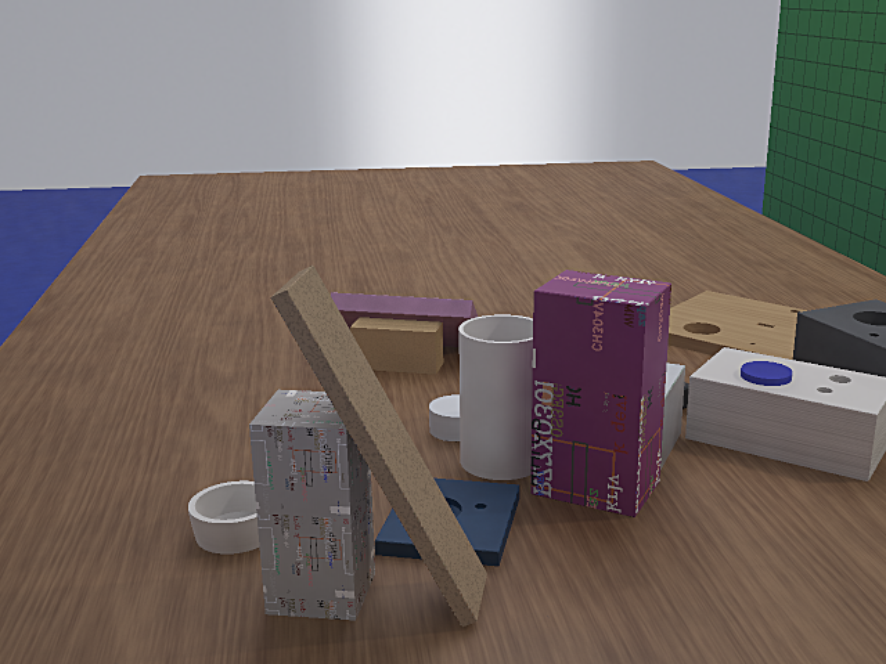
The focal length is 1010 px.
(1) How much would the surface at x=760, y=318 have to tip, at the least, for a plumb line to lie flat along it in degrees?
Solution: approx. 89 deg
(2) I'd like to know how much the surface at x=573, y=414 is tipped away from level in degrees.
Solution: approx. 90 deg
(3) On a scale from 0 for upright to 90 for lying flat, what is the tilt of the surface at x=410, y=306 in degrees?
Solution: approx. 41 deg
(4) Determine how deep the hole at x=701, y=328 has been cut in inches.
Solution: approx. 0.5 inches
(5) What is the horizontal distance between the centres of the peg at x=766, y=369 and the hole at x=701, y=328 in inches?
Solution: approx. 9.8 inches
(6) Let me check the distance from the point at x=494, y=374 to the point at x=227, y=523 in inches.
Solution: approx. 8.5 inches
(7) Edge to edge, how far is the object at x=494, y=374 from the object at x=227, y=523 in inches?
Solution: approx. 6.0 inches
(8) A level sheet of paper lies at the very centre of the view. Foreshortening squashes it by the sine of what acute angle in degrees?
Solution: approx. 19 deg
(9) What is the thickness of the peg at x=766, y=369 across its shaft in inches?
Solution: approx. 1.6 inches
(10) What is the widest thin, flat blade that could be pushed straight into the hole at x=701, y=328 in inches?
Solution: approx. 1.6 inches
